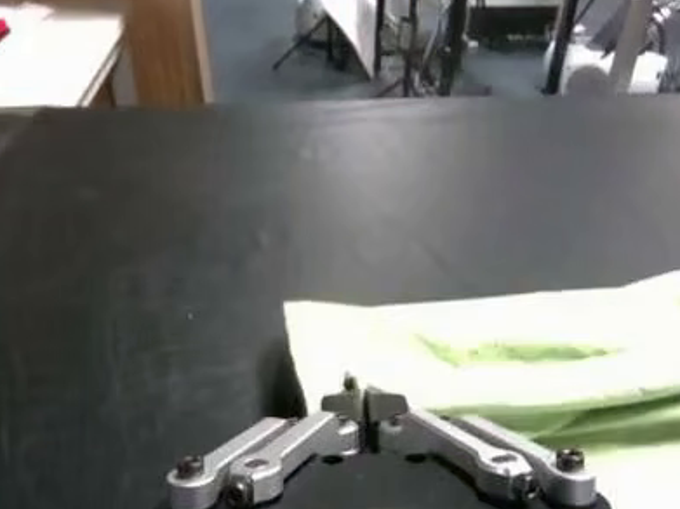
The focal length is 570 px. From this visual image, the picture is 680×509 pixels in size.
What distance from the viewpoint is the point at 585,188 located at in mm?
474

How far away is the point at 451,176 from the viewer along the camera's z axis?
0.485 metres

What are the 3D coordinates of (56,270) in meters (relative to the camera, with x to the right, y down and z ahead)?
(-0.184, 0.010, 0.369)

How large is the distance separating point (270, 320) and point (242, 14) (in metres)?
4.549

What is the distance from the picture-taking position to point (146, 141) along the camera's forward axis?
1.741 ft

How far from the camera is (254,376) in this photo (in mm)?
297

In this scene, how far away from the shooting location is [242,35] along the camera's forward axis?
3.946m

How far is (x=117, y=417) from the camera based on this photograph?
273mm

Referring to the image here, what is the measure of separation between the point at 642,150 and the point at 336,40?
315.6cm

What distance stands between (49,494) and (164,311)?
12.1cm

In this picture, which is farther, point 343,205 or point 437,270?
point 343,205

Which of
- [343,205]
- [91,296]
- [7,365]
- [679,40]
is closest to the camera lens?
[7,365]

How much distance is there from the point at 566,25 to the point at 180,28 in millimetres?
1872

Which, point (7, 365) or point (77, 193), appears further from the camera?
point (77, 193)

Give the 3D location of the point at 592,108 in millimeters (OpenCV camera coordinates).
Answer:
(273, -158, 620)

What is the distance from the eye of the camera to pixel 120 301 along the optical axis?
344mm

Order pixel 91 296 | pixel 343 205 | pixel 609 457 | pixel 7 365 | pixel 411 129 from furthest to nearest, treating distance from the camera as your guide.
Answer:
pixel 411 129, pixel 343 205, pixel 91 296, pixel 7 365, pixel 609 457

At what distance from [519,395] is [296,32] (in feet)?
12.927

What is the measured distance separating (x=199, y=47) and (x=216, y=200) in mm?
648

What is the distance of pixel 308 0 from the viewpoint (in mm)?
3798

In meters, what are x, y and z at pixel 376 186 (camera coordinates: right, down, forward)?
(0.030, -0.055, 0.468)

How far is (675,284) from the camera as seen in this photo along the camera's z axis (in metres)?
0.338

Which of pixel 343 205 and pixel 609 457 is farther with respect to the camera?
pixel 343 205
